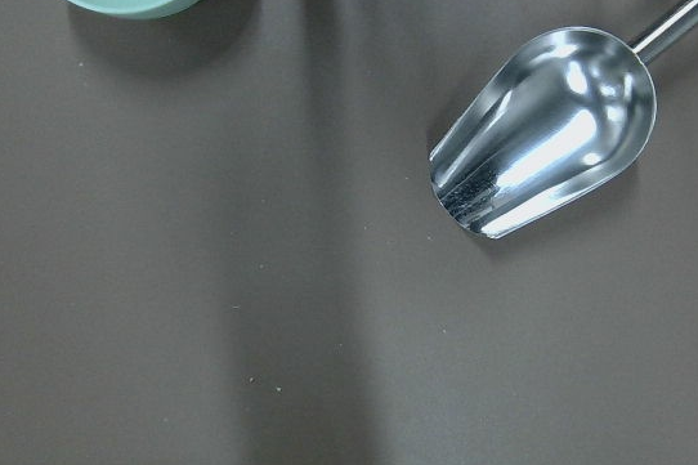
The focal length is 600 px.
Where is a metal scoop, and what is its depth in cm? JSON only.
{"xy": [562, 120], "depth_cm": 37.9}
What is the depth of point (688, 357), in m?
0.390
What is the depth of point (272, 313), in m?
0.402
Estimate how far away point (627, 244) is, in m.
0.395
